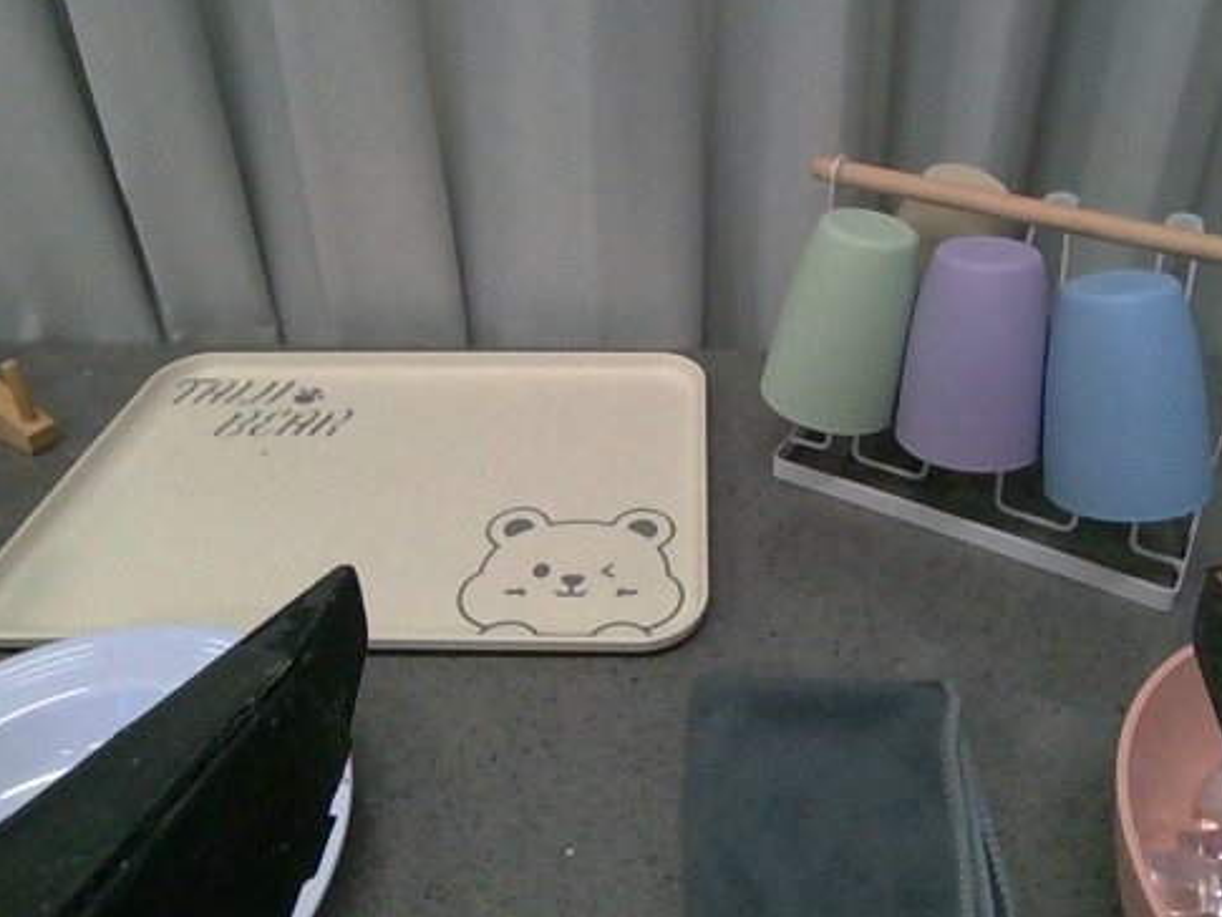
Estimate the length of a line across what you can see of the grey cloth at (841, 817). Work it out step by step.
Actual size ~ 12.2 cm
Opposite edges: (684, 817), (988, 817)
Size in the image = 988 - 684 = 304 px
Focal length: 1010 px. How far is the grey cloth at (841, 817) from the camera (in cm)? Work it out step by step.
Distance from the camera = focal length * actual size / size in the image = 1010 * 12.2 / 304 = 40.5 cm
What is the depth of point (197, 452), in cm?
63.9
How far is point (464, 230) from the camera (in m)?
0.719
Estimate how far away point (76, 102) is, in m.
0.673
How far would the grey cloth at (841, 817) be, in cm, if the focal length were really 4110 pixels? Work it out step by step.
Distance from the camera = focal length * actual size / size in the image = 4110 * 12.2 / 304 = 164.9 cm
